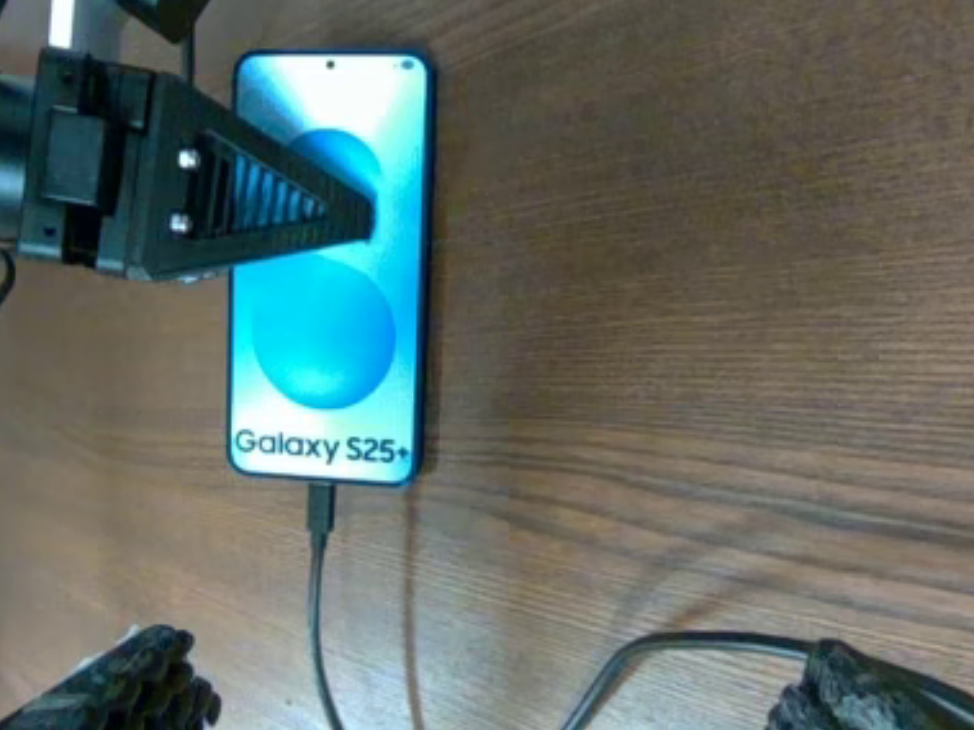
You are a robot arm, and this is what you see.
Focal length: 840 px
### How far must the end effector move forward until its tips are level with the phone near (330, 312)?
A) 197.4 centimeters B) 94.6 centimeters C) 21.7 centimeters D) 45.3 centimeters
C)

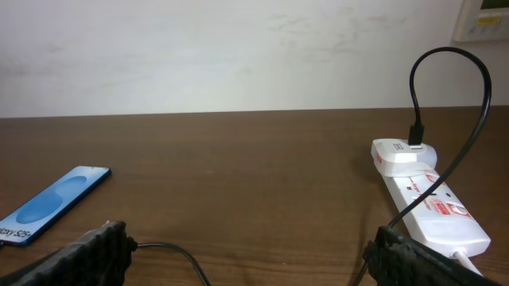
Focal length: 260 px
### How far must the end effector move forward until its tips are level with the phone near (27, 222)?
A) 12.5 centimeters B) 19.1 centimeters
B)

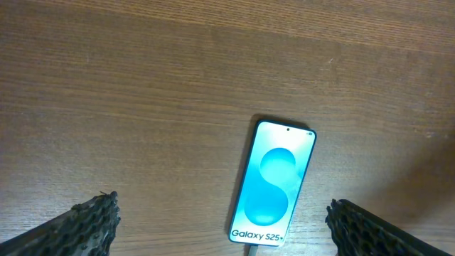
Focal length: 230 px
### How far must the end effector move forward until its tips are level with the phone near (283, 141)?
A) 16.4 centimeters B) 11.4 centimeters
A)

